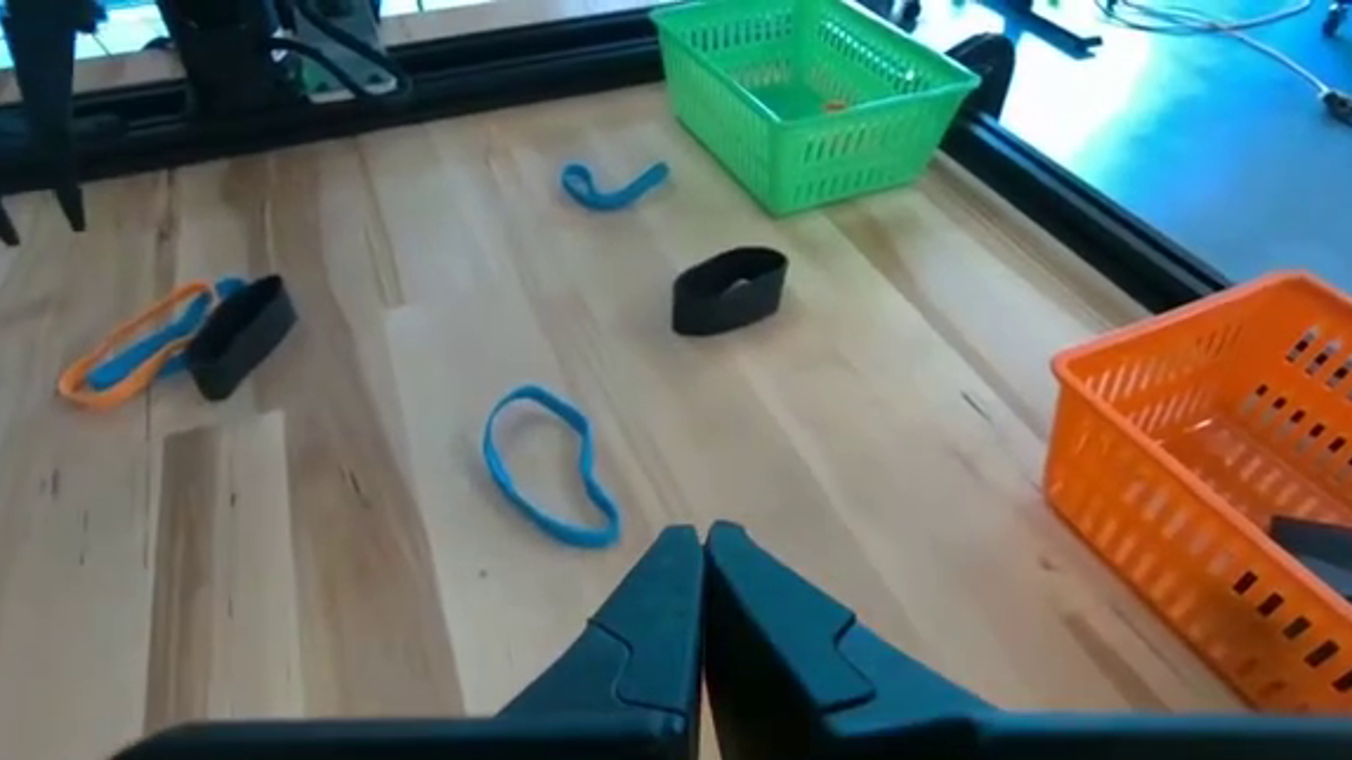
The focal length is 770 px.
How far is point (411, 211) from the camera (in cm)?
39.4
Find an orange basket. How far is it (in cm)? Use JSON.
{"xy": [1216, 409], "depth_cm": 28.3}
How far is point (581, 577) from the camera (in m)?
0.247
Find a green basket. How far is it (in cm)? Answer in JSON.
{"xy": [791, 57], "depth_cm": 47.3}
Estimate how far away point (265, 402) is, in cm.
30.2
